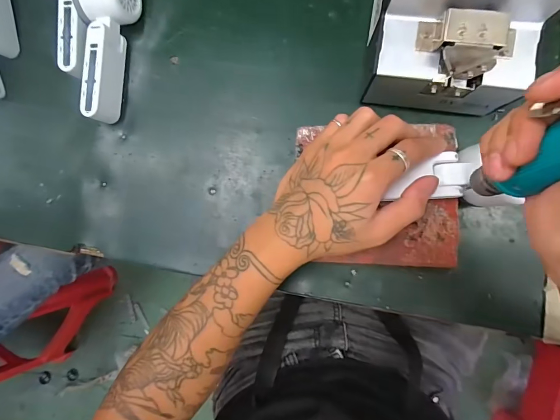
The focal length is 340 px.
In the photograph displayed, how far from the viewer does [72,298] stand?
998 millimetres

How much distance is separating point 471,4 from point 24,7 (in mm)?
530

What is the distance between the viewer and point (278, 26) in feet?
1.21

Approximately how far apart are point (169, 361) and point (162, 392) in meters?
0.03

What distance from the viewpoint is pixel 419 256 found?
31.7 cm

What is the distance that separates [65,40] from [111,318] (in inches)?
40.80

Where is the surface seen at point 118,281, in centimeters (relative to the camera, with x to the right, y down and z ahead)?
(-54.2, 23.6, 111.6)

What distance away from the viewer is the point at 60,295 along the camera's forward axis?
3.155 ft

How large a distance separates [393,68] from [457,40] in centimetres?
4.9

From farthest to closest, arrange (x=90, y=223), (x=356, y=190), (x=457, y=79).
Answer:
(x=90, y=223)
(x=457, y=79)
(x=356, y=190)

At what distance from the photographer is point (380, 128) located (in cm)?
26.7

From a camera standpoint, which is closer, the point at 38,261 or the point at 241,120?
the point at 241,120

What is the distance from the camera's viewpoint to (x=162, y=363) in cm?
30.4

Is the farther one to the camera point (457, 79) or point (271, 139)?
point (271, 139)

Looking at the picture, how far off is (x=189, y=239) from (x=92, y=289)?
85.2 cm

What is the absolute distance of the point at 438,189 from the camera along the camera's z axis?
298mm

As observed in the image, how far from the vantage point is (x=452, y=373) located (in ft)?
1.67

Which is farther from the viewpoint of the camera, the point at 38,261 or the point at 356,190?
the point at 38,261

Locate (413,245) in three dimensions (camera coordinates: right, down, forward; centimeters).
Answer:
(11.9, 3.0, 31.7)

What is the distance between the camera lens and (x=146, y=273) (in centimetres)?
114.7

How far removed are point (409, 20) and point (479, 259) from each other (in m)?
0.23

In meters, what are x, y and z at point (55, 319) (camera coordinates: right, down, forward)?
(-0.726, 0.348, 1.073)

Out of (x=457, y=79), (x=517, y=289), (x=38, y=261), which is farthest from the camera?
(x=38, y=261)
